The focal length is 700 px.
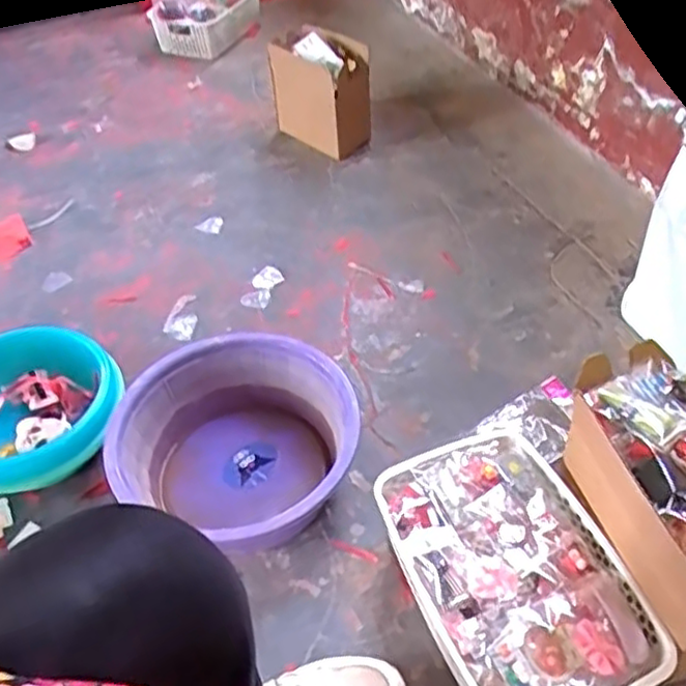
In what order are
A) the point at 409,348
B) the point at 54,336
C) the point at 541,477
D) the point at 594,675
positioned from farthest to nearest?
the point at 409,348 → the point at 54,336 → the point at 541,477 → the point at 594,675

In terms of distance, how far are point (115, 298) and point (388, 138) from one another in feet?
2.061

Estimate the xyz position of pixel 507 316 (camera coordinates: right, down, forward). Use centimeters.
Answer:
(25.1, -4.0, 107.8)

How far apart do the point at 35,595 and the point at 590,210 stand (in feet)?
3.757

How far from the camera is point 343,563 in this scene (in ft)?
2.695

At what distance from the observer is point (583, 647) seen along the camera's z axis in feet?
2.126

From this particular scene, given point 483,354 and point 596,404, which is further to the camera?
point 483,354

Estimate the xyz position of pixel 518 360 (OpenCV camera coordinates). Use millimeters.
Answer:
(252, 25, 1012)

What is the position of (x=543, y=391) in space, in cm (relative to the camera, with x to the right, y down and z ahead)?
(26.7, 6.4, 93.8)

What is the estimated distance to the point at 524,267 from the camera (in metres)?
1.137

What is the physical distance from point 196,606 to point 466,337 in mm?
762

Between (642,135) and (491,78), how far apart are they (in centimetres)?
45.5

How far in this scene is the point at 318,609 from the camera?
78.9 centimetres

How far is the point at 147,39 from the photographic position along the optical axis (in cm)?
159.3

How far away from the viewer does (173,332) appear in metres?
1.089

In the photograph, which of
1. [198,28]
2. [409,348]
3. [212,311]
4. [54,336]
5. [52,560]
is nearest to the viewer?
[52,560]

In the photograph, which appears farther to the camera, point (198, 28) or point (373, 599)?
point (198, 28)

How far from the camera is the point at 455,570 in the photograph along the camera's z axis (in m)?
0.701

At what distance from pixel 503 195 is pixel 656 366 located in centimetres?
63.5

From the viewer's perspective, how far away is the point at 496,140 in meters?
1.447

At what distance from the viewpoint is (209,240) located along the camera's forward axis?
4.089ft

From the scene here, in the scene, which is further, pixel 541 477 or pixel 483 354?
pixel 483 354

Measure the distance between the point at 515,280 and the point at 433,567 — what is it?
561 mm
